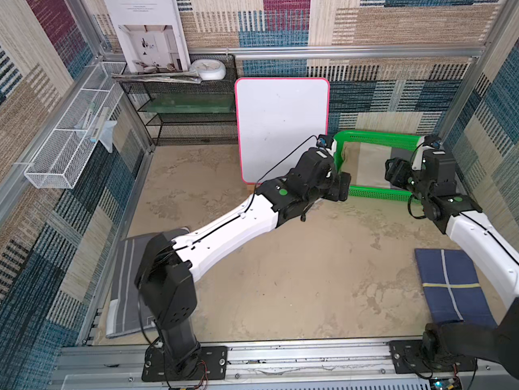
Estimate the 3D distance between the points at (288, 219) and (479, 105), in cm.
84.9
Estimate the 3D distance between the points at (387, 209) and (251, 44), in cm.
69.3
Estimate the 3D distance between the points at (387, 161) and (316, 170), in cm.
33.4
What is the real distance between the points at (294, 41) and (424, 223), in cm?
71.7
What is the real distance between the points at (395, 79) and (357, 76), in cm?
13.8
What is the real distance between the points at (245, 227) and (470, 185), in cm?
93.4
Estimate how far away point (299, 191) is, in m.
0.600
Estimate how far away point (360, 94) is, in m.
1.119
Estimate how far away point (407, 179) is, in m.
0.743
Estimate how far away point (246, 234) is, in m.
0.524
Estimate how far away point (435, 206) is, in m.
0.609
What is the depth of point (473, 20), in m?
0.909
